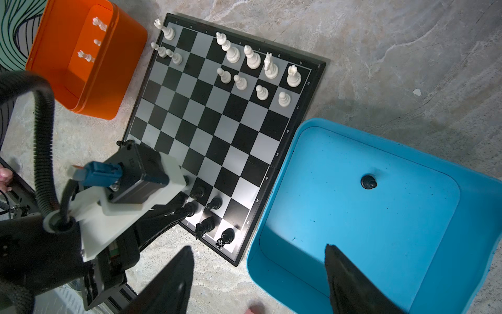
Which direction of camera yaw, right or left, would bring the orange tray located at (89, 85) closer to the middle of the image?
left
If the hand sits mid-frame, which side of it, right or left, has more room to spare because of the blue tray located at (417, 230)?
left
